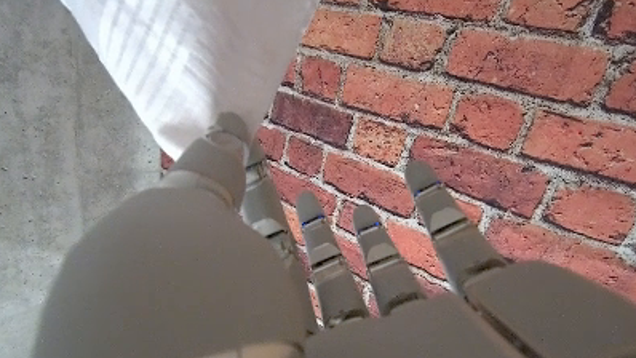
camera proximity the surface at [397, 175] vs the surface at [8, 197]: the surface at [397, 175]
Distance (the surface at [397, 175], the surface at [88, 182]): 77 cm
the surface at [489, 71] vs the surface at [88, 182] farther: the surface at [88, 182]
straight-line distance the surface at [457, 16] to the surface at [489, 71]: 8 cm
range to the surface at [457, 16]: 53 cm
camera depth of the surface at [7, 40]: 69 cm
range the surface at [67, 162] to the surface at [7, 40]: 25 cm
